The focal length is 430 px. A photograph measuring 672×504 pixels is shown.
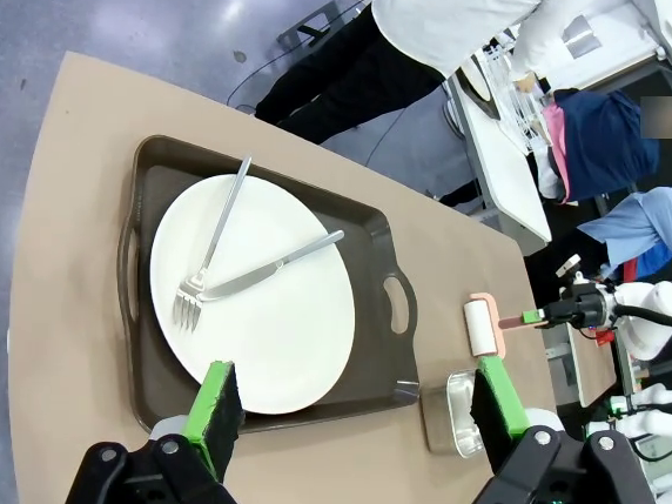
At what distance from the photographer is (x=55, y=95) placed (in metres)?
0.344

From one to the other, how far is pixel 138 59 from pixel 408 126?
1999 millimetres

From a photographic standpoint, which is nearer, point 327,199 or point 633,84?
point 327,199

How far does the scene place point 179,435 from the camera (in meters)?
0.098

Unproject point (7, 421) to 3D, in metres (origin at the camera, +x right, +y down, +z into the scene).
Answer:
(-0.843, 0.429, 0.794)

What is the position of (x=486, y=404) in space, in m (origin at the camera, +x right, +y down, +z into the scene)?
(0.047, 0.048, 0.121)

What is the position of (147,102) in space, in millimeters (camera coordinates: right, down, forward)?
(-212, -166, 426)

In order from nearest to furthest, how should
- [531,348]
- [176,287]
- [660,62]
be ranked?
1. [176,287]
2. [531,348]
3. [660,62]

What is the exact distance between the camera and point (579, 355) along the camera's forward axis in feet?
5.892

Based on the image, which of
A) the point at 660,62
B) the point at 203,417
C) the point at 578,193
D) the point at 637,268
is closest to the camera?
the point at 203,417

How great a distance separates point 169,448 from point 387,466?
1.563ft

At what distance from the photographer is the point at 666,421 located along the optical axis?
59.98 inches

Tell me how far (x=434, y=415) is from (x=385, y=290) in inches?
7.70

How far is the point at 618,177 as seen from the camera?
1.955 metres

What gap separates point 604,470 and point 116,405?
344 millimetres

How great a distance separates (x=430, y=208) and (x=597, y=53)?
4.196 metres

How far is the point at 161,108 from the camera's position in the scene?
0.439 meters

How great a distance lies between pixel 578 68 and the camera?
366.9cm

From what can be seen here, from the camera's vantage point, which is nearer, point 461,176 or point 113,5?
point 113,5

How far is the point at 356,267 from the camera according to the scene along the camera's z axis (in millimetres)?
593

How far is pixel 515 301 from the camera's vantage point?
3.306 ft

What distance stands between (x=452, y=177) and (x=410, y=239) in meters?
2.683
